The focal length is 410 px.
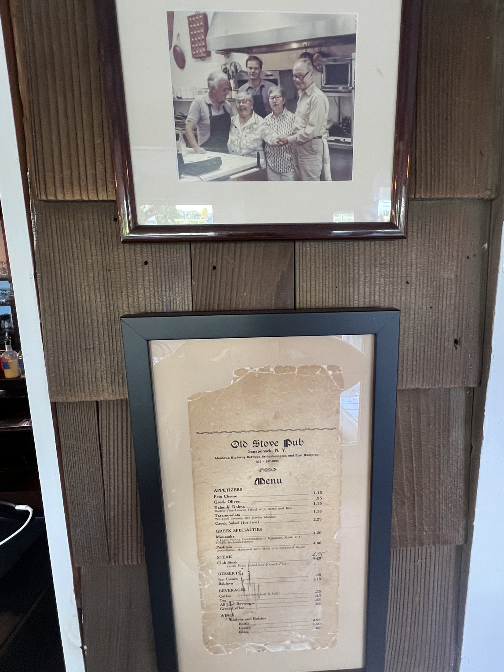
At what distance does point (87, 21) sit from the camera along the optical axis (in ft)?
1.45

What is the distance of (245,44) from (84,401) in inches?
17.8

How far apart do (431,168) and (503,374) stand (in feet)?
0.90

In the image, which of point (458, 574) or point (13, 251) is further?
point (458, 574)

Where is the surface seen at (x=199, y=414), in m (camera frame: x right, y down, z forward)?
(-0.06, 0.10, 0.51)

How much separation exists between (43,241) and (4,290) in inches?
114

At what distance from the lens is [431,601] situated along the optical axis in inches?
23.2

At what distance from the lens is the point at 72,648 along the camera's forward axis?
600 millimetres

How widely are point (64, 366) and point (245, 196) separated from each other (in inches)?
11.9

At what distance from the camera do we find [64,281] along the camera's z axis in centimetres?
50

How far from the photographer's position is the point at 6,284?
2.98 metres

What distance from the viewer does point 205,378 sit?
50 centimetres

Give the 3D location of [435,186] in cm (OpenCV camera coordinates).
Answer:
(22, -18, 47)

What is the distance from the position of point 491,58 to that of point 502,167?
0.41 ft

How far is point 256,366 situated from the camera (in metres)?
0.50

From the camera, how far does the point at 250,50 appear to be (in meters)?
0.42

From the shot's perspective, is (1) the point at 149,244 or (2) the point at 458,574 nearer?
(1) the point at 149,244

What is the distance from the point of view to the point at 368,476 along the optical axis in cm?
53

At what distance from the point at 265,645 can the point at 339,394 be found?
1.25 ft

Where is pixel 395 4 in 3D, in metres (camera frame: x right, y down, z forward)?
(0.15, -0.34, 0.40)
